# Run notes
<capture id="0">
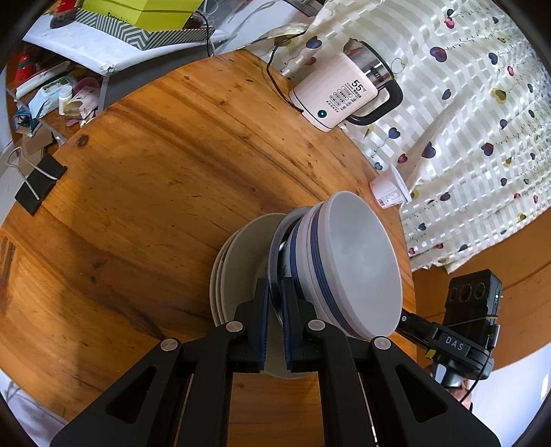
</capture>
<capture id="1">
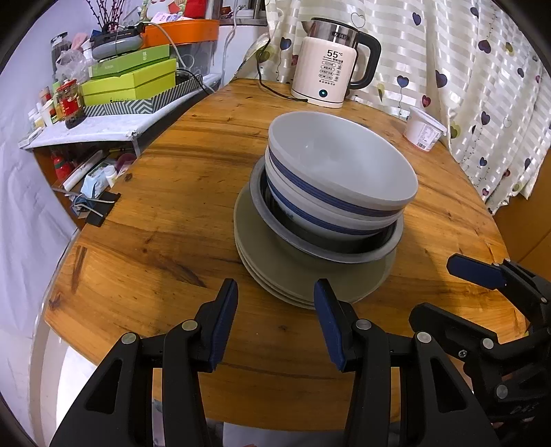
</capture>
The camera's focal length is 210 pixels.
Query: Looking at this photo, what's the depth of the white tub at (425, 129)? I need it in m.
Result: The white tub at (425, 129) sits about 0.374 m away.
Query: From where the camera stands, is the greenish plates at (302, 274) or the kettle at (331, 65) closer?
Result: Should be the greenish plates.
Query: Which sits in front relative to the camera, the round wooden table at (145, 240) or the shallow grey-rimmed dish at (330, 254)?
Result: Should be the shallow grey-rimmed dish.
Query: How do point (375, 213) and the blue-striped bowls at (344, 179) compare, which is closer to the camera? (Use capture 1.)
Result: The closer one is point (375, 213).
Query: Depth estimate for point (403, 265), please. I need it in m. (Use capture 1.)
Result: Maybe 0.200 m.
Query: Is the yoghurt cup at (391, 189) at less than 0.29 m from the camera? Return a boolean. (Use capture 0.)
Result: false
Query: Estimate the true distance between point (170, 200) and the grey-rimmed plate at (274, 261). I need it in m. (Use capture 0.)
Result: Roughly 0.105 m in a straight line.
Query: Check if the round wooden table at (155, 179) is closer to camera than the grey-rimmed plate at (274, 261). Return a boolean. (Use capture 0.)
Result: false
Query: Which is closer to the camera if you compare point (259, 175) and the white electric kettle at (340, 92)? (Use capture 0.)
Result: The closer one is point (259, 175).
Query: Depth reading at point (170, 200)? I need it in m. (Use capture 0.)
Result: I'd estimate 0.165 m.
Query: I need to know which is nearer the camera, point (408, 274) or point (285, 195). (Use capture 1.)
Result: Point (285, 195) is closer.
